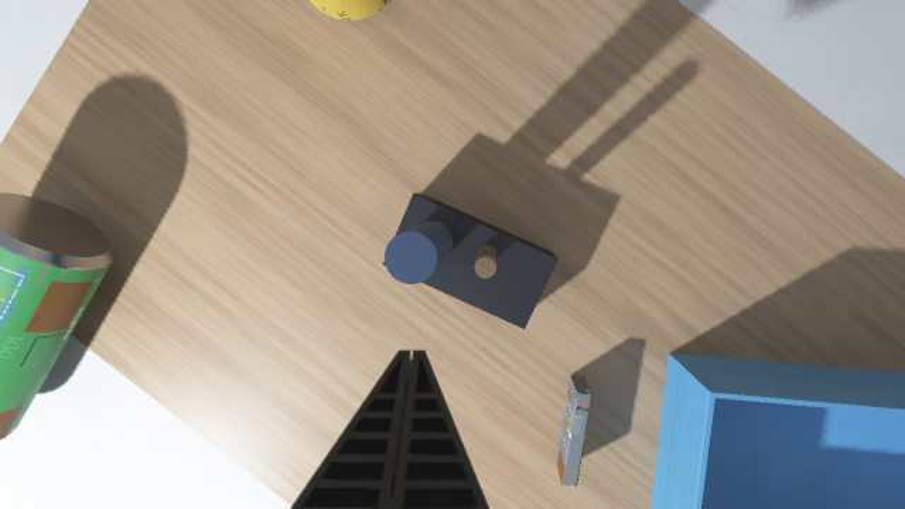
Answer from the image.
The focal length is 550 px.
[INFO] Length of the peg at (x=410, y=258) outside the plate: 7.0 centimetres
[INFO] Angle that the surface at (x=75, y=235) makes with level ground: 90 deg
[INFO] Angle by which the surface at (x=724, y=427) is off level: 0 deg
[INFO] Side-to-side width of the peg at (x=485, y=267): 0.9 centimetres
